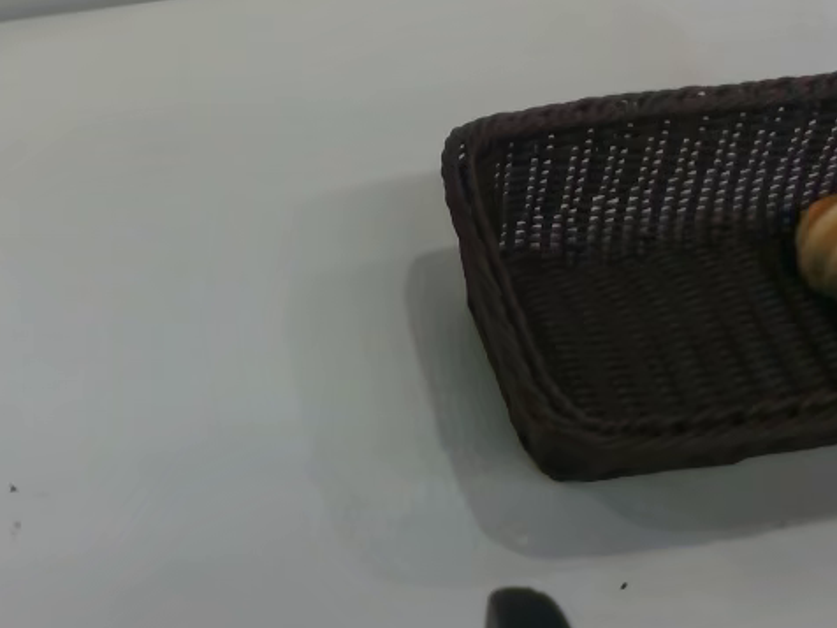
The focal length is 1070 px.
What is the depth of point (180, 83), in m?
0.694
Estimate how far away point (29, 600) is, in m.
0.495
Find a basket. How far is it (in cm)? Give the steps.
Pixel: (660, 338)
Endpoints: (650, 94), (691, 466)
Size in pixels = sqrt((691 - 650)^2 + (466 - 94)^2) = 374 px
Physical size: about 18.6 cm
Distance = focal length * physical size / size in pixels = 1070 * 18.6 / 374 = 53.2 cm
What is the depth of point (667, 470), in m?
0.536
